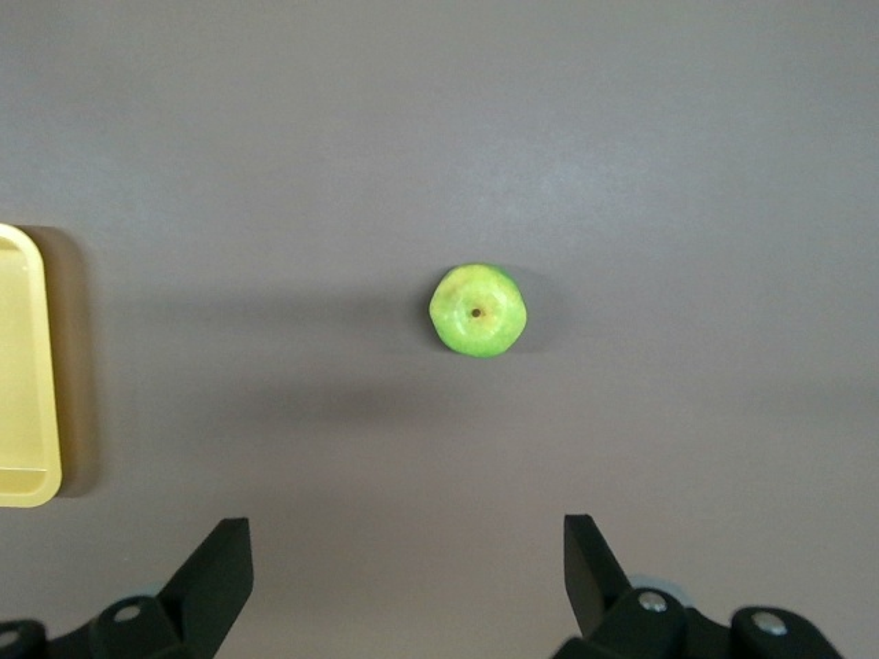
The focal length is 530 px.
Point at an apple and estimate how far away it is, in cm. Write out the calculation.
Location: (477, 305)
Edge pixels: (444, 276), (512, 344)
Apparent size = sqrt((512 - 444)^2 + (344 - 276)^2) = 96 px
Actual size ≈ 7.6 cm
Distance = focal length * actual size / apparent size = 530 * 7.6 / 96 = 42.0 cm
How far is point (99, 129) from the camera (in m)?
0.457
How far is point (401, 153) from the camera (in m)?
0.452
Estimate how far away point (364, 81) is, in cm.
44.2
